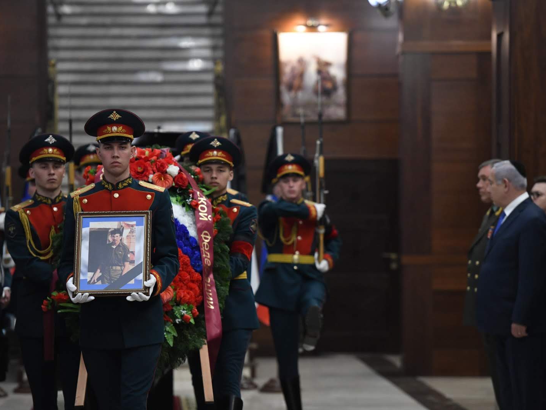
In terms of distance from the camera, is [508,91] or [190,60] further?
[190,60]

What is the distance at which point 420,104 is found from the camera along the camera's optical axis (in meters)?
17.9

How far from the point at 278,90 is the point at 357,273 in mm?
2218

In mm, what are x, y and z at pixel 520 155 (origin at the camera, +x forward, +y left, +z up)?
(13125, -1745, 349)

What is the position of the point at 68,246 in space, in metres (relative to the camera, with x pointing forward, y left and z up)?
(8.10, 0.89, -0.18)

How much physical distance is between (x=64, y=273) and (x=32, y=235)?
2.07 m

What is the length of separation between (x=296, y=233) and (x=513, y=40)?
6.87 ft

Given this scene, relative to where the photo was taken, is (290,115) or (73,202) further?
(290,115)

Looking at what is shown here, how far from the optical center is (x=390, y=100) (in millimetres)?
20568

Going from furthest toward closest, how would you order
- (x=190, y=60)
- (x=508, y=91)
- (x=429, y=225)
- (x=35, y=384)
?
(x=190, y=60) → (x=429, y=225) → (x=508, y=91) → (x=35, y=384)

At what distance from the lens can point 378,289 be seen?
2070 cm

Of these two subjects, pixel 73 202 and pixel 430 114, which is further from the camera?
pixel 430 114

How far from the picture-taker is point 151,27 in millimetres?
23954

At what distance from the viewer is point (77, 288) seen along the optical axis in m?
7.58

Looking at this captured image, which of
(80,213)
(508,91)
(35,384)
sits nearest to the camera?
(80,213)

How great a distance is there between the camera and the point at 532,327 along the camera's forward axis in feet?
35.8

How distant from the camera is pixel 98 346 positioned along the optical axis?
7964mm

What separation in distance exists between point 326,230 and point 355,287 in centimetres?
674

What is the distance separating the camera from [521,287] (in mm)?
10855

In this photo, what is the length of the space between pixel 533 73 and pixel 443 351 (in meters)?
5.18

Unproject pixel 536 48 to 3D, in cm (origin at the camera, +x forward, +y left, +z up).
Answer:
(1323, -187, 111)

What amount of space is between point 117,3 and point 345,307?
6.04 meters

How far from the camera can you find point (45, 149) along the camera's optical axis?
33.8 feet
